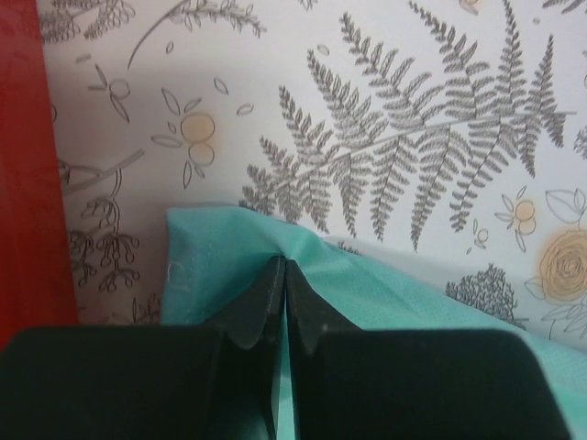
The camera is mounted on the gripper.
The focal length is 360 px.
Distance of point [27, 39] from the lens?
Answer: About 11.5 centimetres.
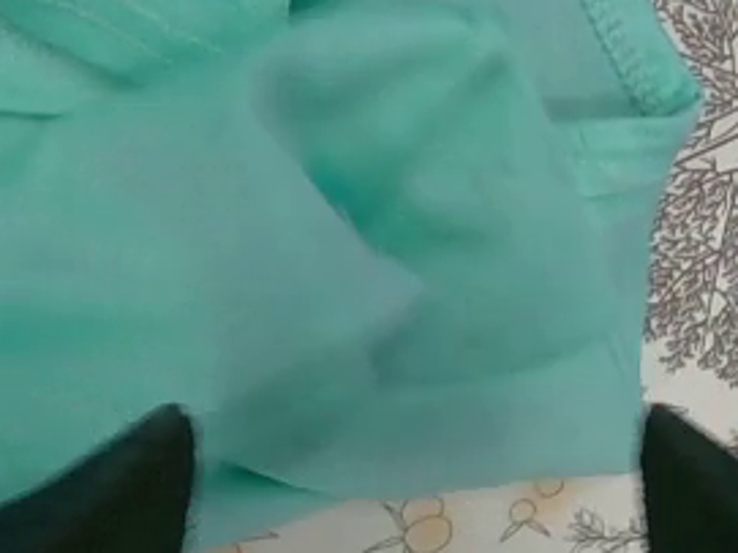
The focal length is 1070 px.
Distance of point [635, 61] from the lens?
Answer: About 21.4 centimetres.
